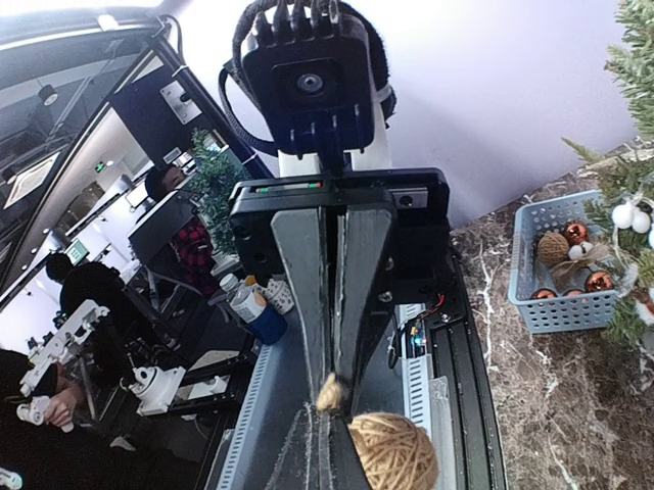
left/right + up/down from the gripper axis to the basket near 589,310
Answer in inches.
13.3 inches right and 5.3 inches down.

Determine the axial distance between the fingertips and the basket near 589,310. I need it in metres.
0.212 metres.

